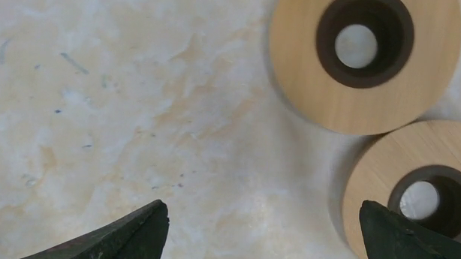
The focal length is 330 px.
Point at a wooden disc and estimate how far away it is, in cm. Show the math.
Location: (363, 100)
Endpoints: (270, 56), (458, 56)
Apparent span = 458 - 270 = 188 px
True span ≈ 11.8 cm
Distance = focal length * true span / apparent span = 330 * 11.8 / 188 = 20.7 cm
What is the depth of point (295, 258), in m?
0.254
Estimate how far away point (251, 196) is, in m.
0.248
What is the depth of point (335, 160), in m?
0.241
